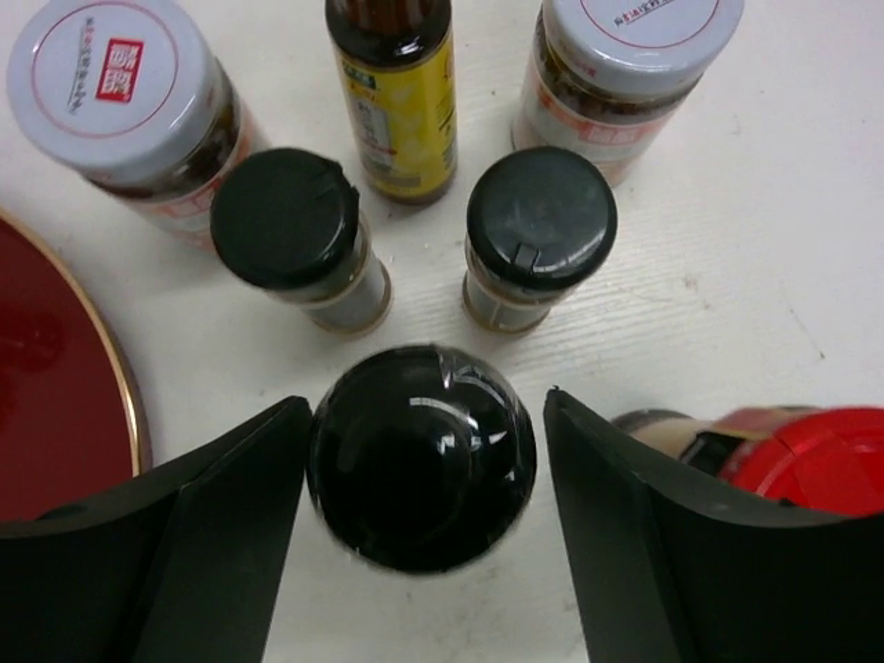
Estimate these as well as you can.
> width of the glossy-capped dark bottle? Answer in centimeters. Number only.
5.2
> how far away is the red-lidded jar from the camera in this shot
Answer in centimeters. Number only.
10.7
> The red-lidded jar near column 815, row 456 is how far from the glossy-capped dark bottle near column 420, row 463? Answer in centimeters. Number only.
7.9
> So how far away from us is the glossy-capped dark bottle in this picture? Answer in centimeters. Number only.
11.5
